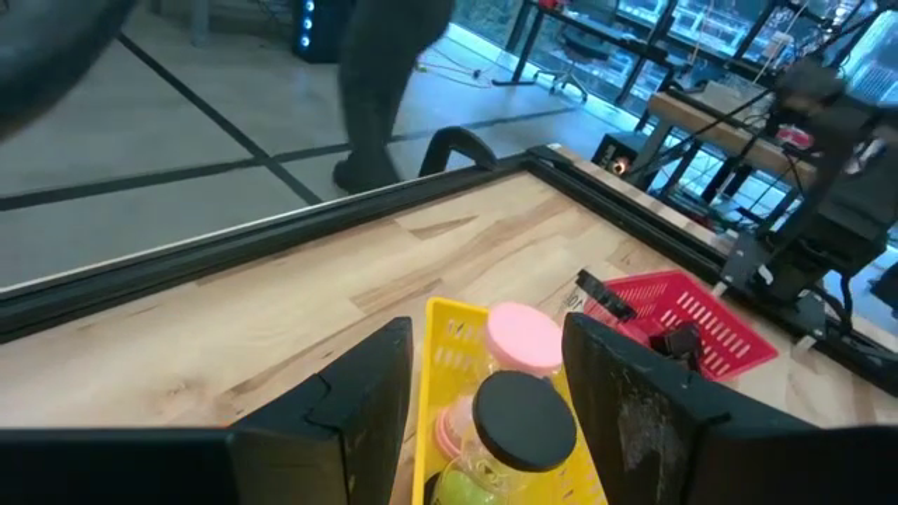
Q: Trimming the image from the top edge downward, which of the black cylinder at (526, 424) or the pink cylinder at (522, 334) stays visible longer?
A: the black cylinder
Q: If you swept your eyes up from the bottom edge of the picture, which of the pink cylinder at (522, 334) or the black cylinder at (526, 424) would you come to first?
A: the black cylinder
